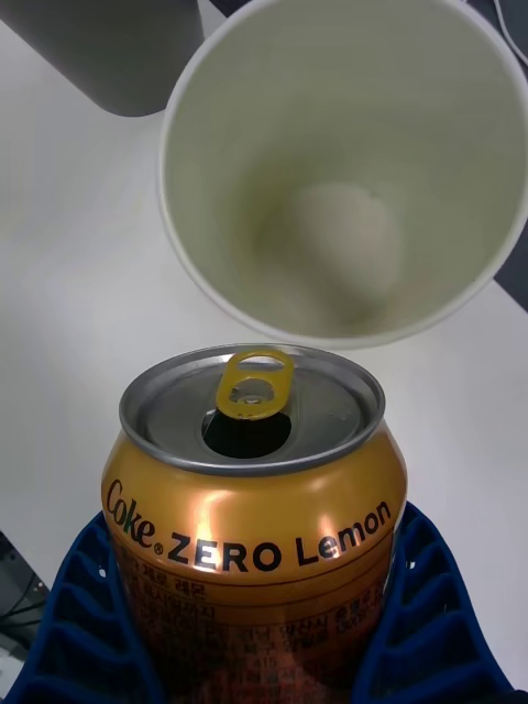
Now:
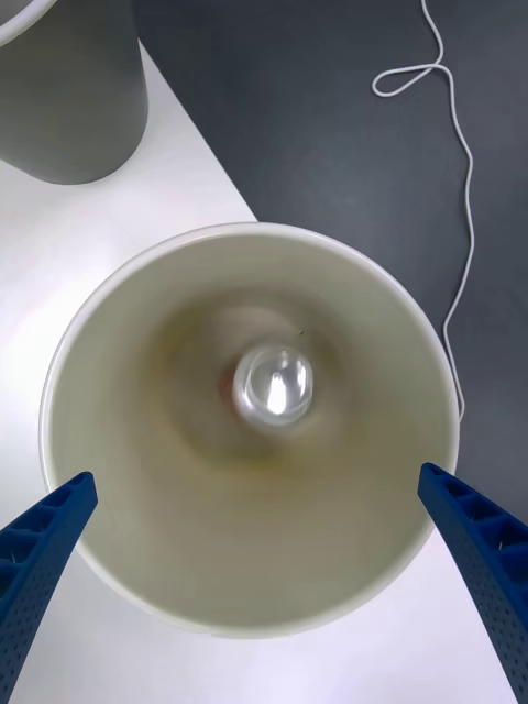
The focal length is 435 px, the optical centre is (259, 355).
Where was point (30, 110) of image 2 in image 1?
[113, 6]
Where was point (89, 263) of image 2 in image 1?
hidden
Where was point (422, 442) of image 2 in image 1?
[503, 168]
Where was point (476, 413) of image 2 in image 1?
out of view
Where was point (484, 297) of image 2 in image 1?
out of view
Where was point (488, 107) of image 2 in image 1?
out of view
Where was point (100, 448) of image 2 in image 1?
[206, 252]
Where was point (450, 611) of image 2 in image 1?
out of view
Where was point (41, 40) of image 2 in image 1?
out of view
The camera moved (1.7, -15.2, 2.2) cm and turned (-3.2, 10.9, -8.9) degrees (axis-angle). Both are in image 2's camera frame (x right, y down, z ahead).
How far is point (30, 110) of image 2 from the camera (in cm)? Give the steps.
Match in image 1: (113, 6)
Lens distortion: too large to triangulate
Depth by eye ≈ 26.9 cm
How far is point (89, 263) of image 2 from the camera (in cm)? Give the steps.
Match in image 1: hidden, so can't triangulate
Depth by eye ≈ 44.0 cm
